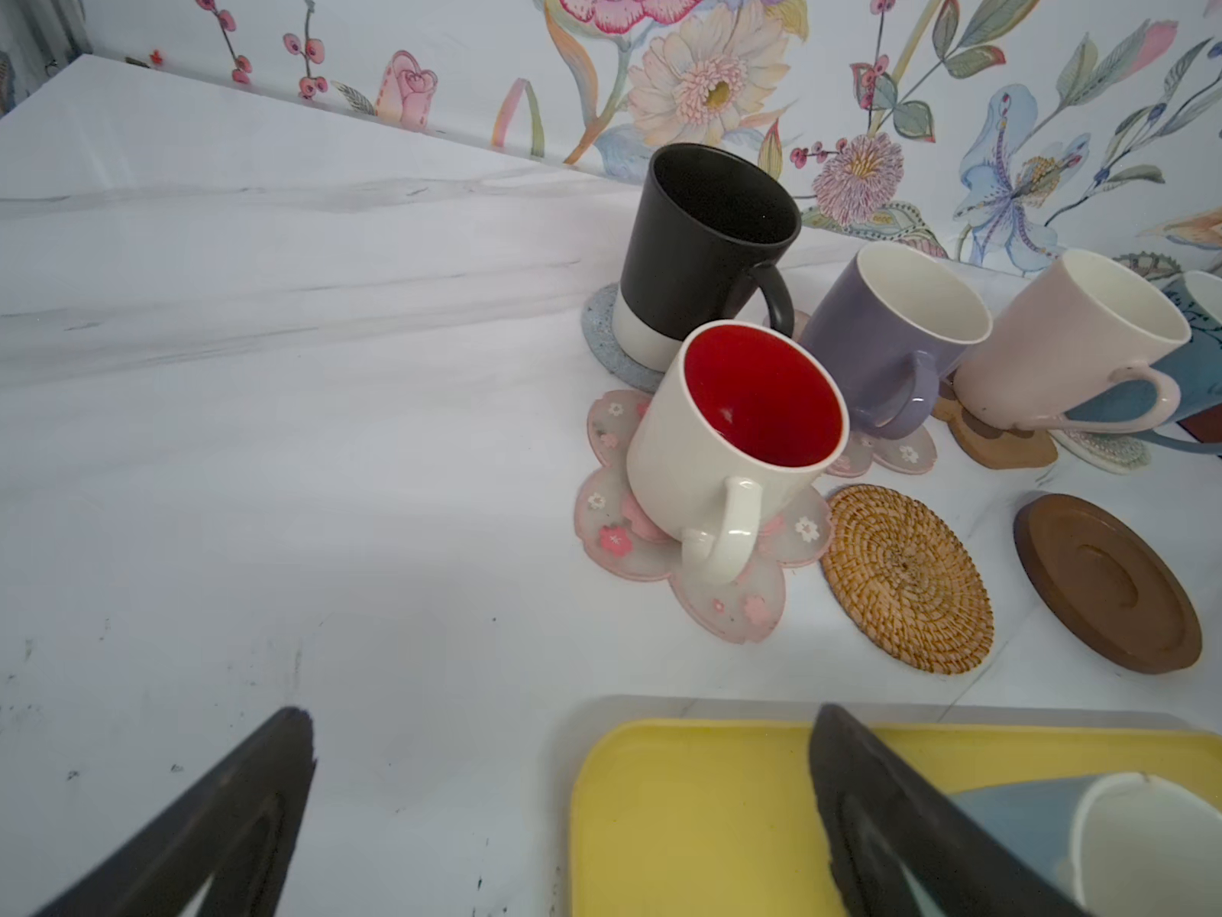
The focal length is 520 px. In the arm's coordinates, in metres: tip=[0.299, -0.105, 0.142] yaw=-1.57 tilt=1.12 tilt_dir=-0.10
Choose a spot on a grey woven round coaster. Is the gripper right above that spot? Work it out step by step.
Grey woven round coaster: pixel (632, 374)
Where the gripper would land: (483, 804)
Offset right in the picture ~ 0.079 m
Offset up in the picture ~ 0.223 m
Picture right, in the arm's axes = (cos(yaw), sin(yaw)) = (cos(-1.57), sin(-1.57)) = (0.001, -1.000)
Picture up, in the arm's axes = (-sin(yaw), cos(yaw)) = (1.000, 0.001)
Move = offset right * picture right + offset up * picture up = 0.079 * (0.001, -1.000) + 0.223 * (1.000, 0.001) = (0.223, -0.079) m
New position = tip + move = (0.299, -0.105) + (0.223, -0.079) = (0.522, -0.184) m
Length of the move = sqrt(0.223**2 + (-0.079)**2) = 0.237 m
Lined up (within 0.02 m)? 0.237 >= 0.02, so no
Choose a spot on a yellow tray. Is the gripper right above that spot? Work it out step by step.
Yellow tray: pixel (693, 816)
Where the gripper would land: (483, 804)
Offset right in the picture ~ 0.085 m
Offset up in the picture ~ -0.003 m
Picture right, in the arm's axes = (cos(yaw), sin(yaw)) = (cos(-1.57), sin(-1.57)) = (0.001, -1.000)
Picture up, in the arm's axes = (-sin(yaw), cos(yaw)) = (1.000, 0.001)
Move = offset right * picture right + offset up * picture up = 0.085 * (0.001, -1.000) + (-0.003) * (1.000, 0.001) = (-0.003, -0.085) m
New position = tip + move = (0.299, -0.105) + (-0.003, -0.085) = (0.296, -0.190) m
Length of the move = sqrt((-0.003)**2 + (-0.085)**2) = 0.085 m
Lined up (within 0.02 m)? 0.085 >= 0.02, so no
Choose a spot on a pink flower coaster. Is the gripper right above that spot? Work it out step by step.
Pink flower coaster: pixel (739, 609)
Where the gripper would land: (483, 804)
Offset right in the picture ~ 0.125 m
Offset up in the picture ~ 0.080 m
Picture right, in the arm's axes = (cos(yaw), sin(yaw)) = (cos(-1.57), sin(-1.57)) = (0.001, -1.000)
Picture up, in the arm's axes = (-sin(yaw), cos(yaw)) = (1.000, 0.001)
Move = offset right * picture right + offset up * picture up = 0.125 * (0.001, -1.000) + 0.080 * (1.000, 0.001) = (0.080, -0.125) m
New position = tip + move = (0.299, -0.105) + (0.080, -0.125) = (0.379, -0.230) m
Length of the move = sqrt(0.080**2 + (-0.125)**2) = 0.148 m
Lined up (within 0.02 m)? 0.148 >= 0.02, so no
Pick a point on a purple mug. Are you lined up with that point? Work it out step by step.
Purple mug: pixel (897, 319)
Where the gripper would land: (483, 804)
Offset right in the picture ~ 0.205 m
Offset up in the picture ~ 0.209 m
Picture right, in the arm's axes = (cos(yaw), sin(yaw)) = (cos(-1.57), sin(-1.57)) = (0.001, -1.000)
Picture up, in the arm's axes = (-sin(yaw), cos(yaw)) = (1.000, 0.001)
Move = offset right * picture right + offset up * picture up = 0.205 * (0.001, -1.000) + 0.209 * (1.000, 0.001) = (0.209, -0.205) m
New position = tip + move = (0.299, -0.105) + (0.209, -0.205) = (0.508, -0.310) m
Length of the move = sqrt(0.209**2 + (-0.205)**2) = 0.293 m
Lined up (within 0.02 m)? 0.293 >= 0.02, so no
